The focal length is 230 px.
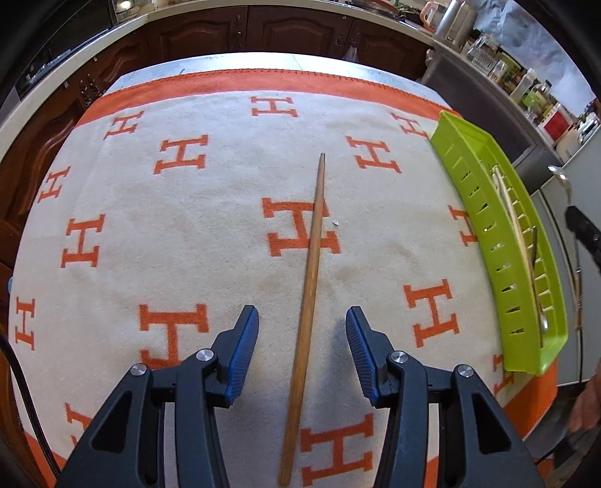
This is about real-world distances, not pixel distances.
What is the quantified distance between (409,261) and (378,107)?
0.695 feet

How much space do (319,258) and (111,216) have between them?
0.16 m

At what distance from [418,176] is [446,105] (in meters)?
0.33

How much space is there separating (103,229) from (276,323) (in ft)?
0.48

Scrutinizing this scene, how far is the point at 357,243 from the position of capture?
154mm

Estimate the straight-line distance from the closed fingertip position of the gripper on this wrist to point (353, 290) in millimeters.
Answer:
38

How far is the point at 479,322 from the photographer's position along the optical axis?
146 mm

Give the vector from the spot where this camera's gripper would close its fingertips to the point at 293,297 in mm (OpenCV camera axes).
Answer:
(-3, -10, 3)

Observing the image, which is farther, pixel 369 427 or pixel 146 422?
pixel 369 427

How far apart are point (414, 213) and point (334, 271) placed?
9.3 cm

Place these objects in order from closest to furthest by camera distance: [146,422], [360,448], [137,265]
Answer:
[146,422] < [360,448] < [137,265]

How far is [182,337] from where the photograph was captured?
11.3cm

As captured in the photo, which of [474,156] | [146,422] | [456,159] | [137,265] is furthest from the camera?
[456,159]

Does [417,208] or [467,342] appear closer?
[467,342]

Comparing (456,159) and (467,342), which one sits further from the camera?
(456,159)

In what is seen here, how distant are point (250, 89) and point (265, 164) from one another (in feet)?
0.44

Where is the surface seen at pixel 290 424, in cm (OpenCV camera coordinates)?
(-0.5, 9.4, 10.3)

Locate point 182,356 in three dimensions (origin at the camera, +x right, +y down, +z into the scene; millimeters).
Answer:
(-66, 57, 109)

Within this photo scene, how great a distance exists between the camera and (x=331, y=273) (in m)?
0.14

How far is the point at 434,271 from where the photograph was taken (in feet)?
0.51

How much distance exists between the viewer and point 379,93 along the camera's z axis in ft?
0.86

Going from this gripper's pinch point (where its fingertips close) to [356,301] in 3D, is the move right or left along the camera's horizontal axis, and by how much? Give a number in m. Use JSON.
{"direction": "right", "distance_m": 0.036}

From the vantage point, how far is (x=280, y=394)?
11.0 cm

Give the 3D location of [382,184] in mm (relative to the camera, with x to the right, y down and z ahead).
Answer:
(71, -60, 182)

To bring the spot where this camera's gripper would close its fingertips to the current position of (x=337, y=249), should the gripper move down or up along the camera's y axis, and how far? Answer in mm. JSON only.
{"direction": "up", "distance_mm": 38}

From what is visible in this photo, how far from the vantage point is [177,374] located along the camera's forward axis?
0.06m

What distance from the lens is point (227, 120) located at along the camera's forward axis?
18.6cm
